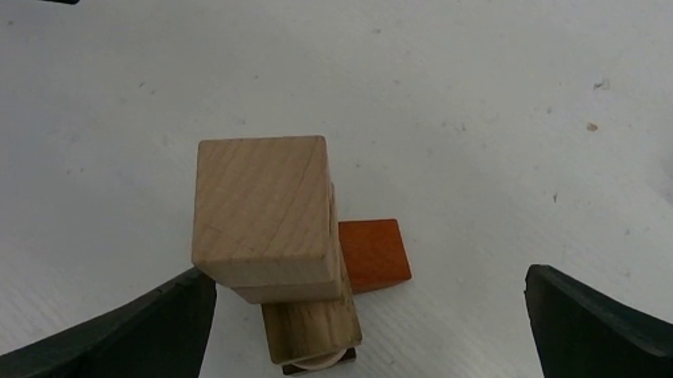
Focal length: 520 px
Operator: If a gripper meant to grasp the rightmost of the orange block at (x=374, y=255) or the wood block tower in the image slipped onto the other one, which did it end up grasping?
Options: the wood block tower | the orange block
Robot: the wood block tower
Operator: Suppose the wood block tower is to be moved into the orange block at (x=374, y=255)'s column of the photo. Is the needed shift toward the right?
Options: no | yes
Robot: yes
